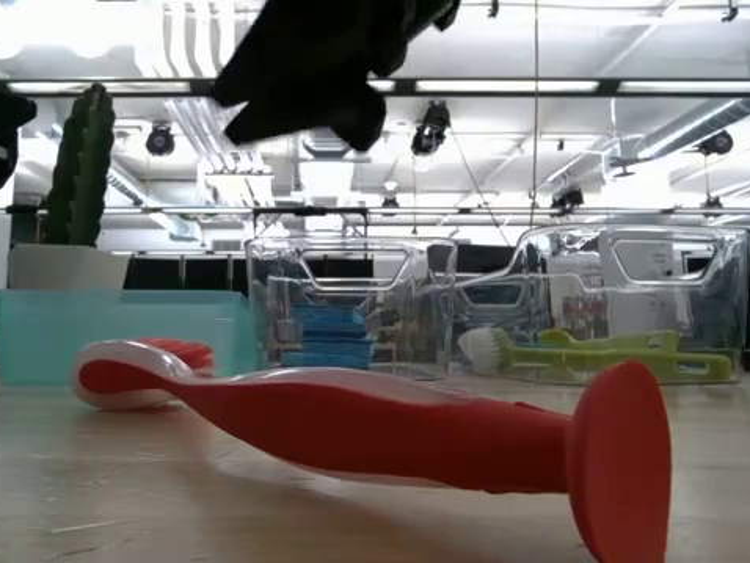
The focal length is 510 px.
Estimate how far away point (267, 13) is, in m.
0.235
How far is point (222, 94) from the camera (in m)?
0.238
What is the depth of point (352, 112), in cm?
28.9
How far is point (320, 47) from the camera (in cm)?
22.9
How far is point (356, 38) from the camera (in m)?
0.232
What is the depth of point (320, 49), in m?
0.230
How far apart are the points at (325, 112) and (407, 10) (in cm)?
6.4
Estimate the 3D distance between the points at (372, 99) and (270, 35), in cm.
10.2
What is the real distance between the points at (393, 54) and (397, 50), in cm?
0.3
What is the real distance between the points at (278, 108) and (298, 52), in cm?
5.3
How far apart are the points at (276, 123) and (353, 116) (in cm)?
4.7
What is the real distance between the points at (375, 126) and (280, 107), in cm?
7.3
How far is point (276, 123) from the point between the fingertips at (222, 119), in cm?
3.2
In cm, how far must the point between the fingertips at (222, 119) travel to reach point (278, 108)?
3.7
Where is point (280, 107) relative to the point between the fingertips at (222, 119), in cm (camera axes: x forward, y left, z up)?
2.2, -2.8, 1.4
